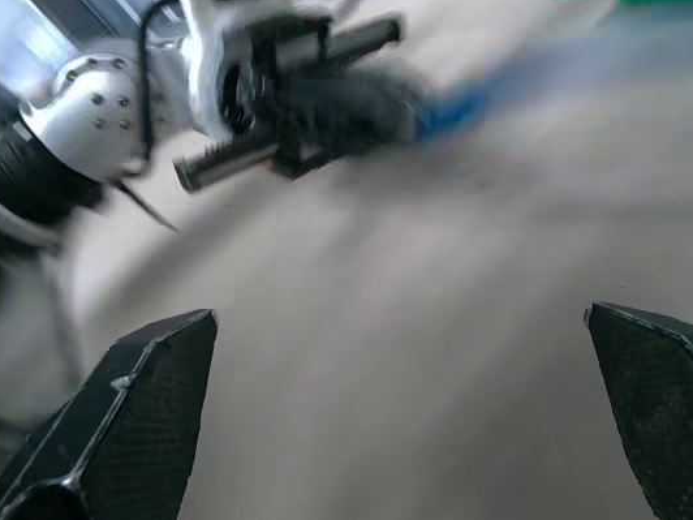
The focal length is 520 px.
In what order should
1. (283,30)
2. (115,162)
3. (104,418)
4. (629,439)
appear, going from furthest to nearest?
(115,162), (283,30), (629,439), (104,418)

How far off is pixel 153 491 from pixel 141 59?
241mm

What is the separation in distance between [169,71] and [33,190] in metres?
0.10

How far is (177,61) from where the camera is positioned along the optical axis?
24.4 centimetres

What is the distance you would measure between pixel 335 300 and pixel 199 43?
4.53 inches

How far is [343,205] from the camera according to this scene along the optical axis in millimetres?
232

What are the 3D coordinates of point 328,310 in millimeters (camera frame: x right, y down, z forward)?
(-6, 19, 195)

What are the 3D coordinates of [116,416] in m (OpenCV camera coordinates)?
(-0.028, 0.019, 0.063)

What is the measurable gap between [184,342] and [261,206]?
0.21 metres

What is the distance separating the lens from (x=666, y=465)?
7.5 cm

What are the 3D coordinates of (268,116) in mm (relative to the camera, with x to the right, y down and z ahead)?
(-32, -59, 213)

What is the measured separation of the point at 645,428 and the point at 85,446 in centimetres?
8.1

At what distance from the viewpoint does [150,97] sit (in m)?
0.27

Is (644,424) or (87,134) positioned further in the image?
(87,134)

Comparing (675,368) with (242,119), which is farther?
(242,119)

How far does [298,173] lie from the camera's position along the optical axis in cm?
23.3

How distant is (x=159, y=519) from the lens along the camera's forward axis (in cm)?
7.3

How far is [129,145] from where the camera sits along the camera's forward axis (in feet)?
0.91

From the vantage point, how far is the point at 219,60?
211 millimetres

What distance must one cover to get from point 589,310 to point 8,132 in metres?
0.30

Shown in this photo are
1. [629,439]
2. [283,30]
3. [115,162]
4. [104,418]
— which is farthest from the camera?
[115,162]

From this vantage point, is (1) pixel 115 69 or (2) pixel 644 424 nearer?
(2) pixel 644 424

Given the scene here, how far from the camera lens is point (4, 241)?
289 mm
